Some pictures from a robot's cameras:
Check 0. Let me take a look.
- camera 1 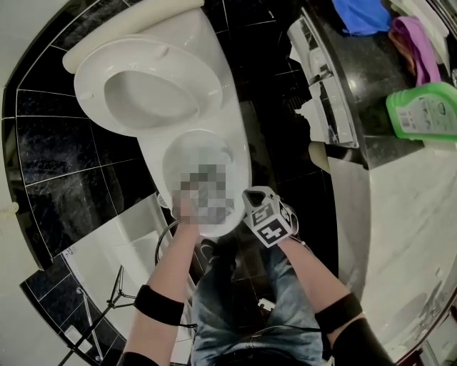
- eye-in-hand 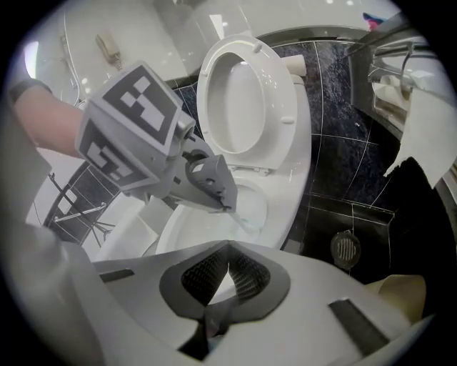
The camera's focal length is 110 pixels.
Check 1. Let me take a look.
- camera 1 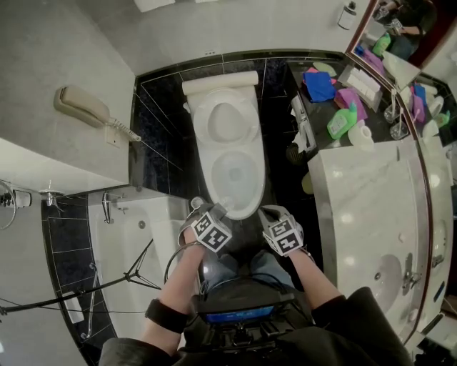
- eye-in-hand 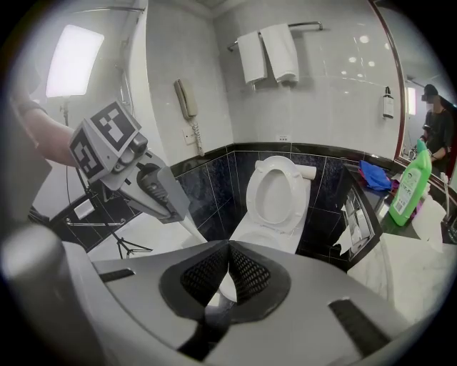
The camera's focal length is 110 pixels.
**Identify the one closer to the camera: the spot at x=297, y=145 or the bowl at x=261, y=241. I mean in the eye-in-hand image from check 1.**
The spot at x=297, y=145

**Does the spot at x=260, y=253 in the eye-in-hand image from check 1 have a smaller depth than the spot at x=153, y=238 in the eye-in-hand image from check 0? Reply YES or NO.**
YES

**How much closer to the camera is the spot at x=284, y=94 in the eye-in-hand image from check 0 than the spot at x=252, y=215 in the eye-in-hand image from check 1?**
0.504 meters

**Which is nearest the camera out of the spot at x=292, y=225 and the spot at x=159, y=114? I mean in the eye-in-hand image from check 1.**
The spot at x=159, y=114

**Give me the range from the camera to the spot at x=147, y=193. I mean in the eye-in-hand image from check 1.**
0.148 meters

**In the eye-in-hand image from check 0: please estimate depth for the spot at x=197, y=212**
0.431 meters

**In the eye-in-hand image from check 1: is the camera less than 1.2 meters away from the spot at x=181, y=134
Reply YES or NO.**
YES

